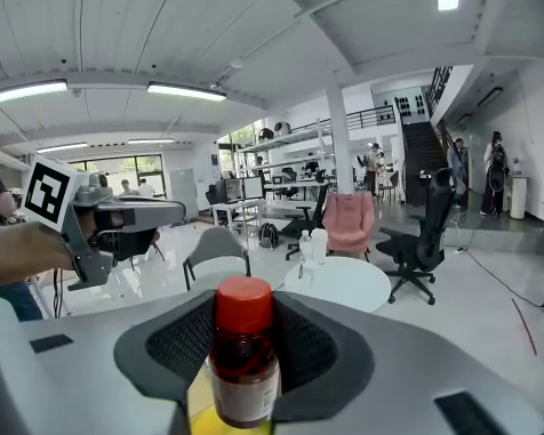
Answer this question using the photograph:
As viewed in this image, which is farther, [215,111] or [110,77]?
[215,111]

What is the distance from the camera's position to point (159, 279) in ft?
7.09

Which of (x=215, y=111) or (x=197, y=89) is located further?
(x=215, y=111)

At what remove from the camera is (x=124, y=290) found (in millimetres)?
1783

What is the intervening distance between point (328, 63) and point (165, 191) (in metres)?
5.98

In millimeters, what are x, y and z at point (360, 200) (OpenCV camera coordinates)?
(1263, -233, 2391)

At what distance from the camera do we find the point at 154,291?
1.86 m

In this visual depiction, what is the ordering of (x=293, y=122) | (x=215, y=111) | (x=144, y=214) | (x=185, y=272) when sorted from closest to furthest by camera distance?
(x=144, y=214), (x=185, y=272), (x=215, y=111), (x=293, y=122)

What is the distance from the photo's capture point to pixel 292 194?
5.14 metres

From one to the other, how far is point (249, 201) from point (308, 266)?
2.81m

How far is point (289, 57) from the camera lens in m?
1.98

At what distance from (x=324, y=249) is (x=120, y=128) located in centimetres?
471.3

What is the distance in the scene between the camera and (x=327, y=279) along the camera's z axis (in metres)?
0.88

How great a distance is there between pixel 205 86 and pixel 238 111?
1.56 metres

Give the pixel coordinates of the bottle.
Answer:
(245, 361)

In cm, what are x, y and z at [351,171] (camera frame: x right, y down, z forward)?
(136.2, -75.9, 283.7)

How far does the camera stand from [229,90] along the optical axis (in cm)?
270.2

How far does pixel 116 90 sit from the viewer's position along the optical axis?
5.416 feet
